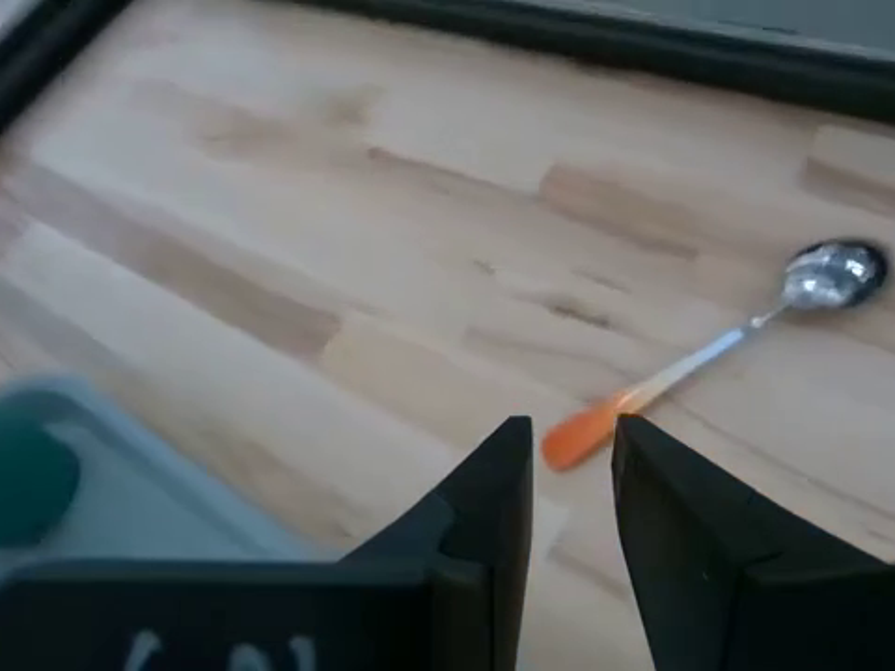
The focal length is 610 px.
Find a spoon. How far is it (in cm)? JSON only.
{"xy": [838, 271], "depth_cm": 25.2}
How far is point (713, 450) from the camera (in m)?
0.241
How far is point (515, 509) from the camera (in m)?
0.080
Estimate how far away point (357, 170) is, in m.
0.367
